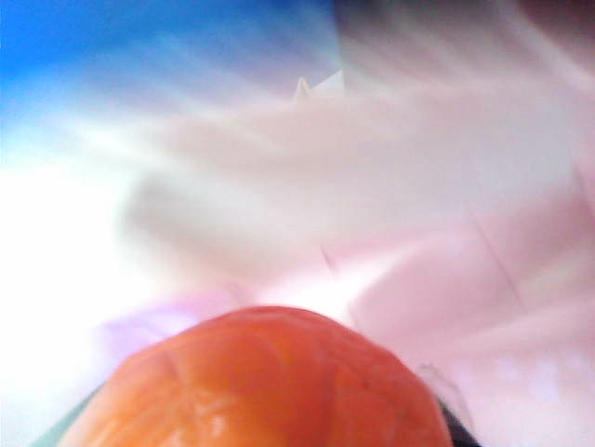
closer to viewer pixel (15, 35) vs pixel (238, 28) ... Pixel (15, 35)
measured depth of pixel (37, 25) ... 44.5 centimetres
closer: pixel (48, 71) or pixel (212, 55) ... Pixel (48, 71)
